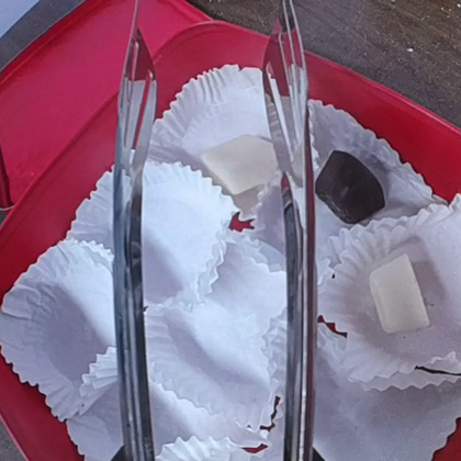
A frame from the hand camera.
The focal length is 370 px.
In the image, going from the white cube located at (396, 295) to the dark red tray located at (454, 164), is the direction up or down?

Up.

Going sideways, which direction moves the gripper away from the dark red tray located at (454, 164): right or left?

Left.

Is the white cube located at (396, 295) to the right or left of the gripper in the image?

Right.

